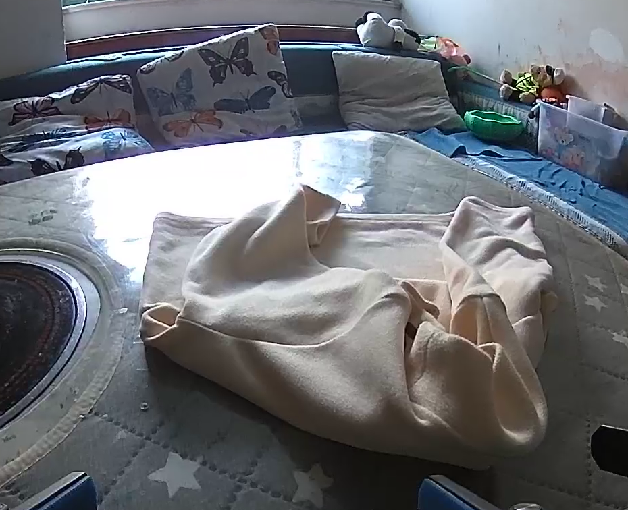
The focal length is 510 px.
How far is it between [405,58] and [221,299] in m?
2.269

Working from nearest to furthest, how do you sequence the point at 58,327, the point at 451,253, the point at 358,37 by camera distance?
the point at 58,327 < the point at 451,253 < the point at 358,37

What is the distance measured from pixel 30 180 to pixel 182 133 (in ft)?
4.555

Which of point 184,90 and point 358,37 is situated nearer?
point 184,90

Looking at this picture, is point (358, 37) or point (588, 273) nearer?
point (588, 273)

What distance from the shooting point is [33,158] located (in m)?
1.497

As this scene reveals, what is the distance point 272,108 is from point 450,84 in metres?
1.017

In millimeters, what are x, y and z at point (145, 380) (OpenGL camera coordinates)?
(-90, -65, -252)

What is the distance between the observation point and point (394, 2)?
3.012 m

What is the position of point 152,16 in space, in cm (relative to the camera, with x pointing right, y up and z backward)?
(-81.8, 134.3, -242.9)

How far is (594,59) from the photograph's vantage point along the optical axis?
1.901m

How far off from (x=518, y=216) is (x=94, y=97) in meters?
1.730

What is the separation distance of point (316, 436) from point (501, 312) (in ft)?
0.368

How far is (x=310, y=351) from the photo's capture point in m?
0.233

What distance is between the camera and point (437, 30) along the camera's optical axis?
276.8 centimetres

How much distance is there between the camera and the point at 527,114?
2.094 metres

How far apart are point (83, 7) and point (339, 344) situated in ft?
8.909

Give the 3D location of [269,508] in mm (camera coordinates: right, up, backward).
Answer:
(-17, -103, -187)

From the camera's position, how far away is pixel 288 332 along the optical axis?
0.250m

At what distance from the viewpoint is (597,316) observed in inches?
13.43

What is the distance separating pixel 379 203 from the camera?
495 mm

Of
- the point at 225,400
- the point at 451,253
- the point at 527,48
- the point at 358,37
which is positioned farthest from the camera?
the point at 358,37

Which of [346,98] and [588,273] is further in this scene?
[346,98]
